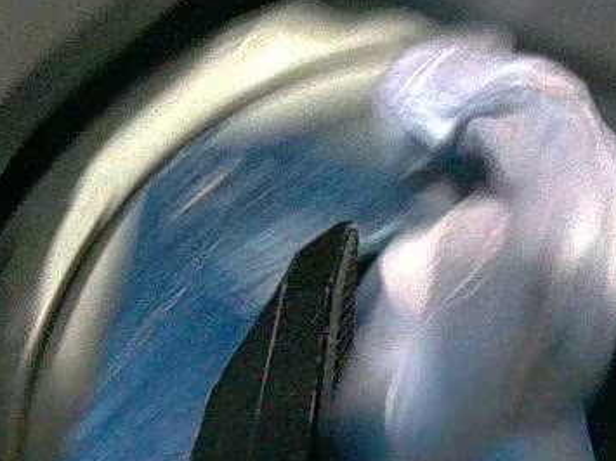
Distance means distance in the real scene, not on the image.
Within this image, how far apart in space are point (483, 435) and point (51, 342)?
1.010ft

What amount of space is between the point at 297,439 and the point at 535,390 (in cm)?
2.7

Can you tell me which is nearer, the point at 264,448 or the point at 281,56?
the point at 264,448

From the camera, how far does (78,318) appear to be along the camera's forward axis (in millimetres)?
356

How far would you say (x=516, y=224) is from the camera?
81 mm

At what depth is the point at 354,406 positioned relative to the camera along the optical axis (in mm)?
82

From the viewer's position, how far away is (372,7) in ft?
1.15

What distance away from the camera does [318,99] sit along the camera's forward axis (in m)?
0.37

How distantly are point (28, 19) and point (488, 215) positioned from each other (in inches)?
10.69

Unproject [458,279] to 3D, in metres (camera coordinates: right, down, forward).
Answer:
(0.018, 0.006, 0.082)

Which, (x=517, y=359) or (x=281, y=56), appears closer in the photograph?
(x=517, y=359)

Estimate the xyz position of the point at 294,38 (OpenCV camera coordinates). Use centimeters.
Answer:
(-0.7, -10.0, 36.1)

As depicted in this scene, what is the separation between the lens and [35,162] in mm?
346

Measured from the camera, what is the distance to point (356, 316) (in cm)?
8.7

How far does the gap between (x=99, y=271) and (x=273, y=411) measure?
30.2 cm

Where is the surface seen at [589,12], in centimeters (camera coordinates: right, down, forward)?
(10.8, -8.3, 25.2)

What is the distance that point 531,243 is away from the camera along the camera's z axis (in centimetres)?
7.8

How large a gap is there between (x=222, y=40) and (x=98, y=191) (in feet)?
0.33

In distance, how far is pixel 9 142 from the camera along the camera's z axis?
32.8 cm

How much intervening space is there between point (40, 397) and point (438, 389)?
304 mm

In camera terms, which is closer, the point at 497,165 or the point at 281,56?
the point at 497,165
